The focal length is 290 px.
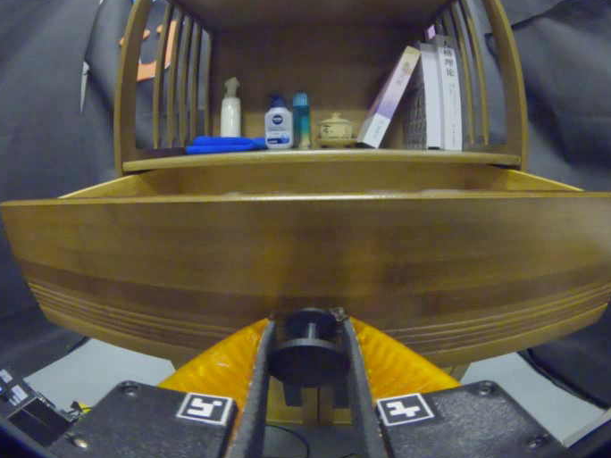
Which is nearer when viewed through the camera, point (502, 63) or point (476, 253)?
point (476, 253)

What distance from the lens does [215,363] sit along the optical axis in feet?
0.321

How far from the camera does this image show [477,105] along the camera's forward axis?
0.382 metres

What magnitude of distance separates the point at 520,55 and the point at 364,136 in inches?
31.52

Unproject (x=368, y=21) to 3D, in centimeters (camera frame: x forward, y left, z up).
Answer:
(48.6, -14.4, 55.2)

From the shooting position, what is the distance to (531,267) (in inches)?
5.34

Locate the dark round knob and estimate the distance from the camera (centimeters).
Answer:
(307,352), 10.7 centimeters

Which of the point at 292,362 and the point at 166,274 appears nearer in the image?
the point at 292,362

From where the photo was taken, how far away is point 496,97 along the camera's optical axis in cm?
78.0

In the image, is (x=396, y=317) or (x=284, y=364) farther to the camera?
(x=396, y=317)

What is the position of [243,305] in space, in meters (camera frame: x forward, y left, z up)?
(0.151, 0.034, -0.049)

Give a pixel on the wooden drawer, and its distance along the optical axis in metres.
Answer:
[321, 262], 0.140 metres

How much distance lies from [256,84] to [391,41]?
354mm

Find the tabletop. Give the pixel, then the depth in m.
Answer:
(321, 160), 0.314 m

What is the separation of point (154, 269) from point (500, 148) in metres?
0.428

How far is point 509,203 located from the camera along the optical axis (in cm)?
12.3

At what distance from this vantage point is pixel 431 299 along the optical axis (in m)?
0.144

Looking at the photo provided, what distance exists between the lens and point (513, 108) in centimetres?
26.7

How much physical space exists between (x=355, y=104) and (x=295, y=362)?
635 millimetres

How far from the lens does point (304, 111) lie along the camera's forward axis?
57.8cm
